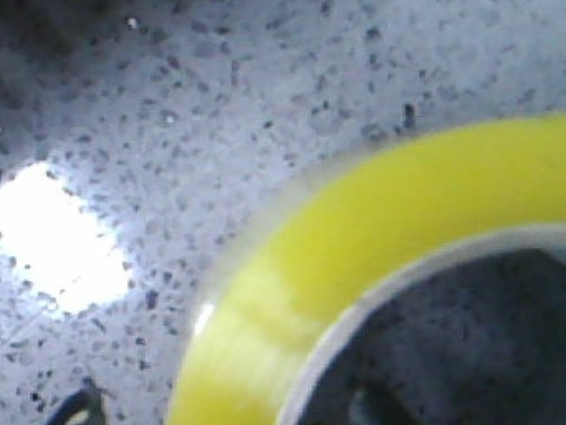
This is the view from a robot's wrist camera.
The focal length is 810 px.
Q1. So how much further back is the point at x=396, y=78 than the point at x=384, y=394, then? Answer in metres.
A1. 0.049

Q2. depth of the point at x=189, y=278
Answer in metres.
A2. 0.159

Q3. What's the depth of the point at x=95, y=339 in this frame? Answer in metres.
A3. 0.159

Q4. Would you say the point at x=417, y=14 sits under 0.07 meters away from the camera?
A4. Nope.

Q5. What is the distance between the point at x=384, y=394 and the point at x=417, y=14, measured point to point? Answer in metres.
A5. 0.080

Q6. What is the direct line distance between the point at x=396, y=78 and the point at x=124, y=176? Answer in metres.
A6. 0.056

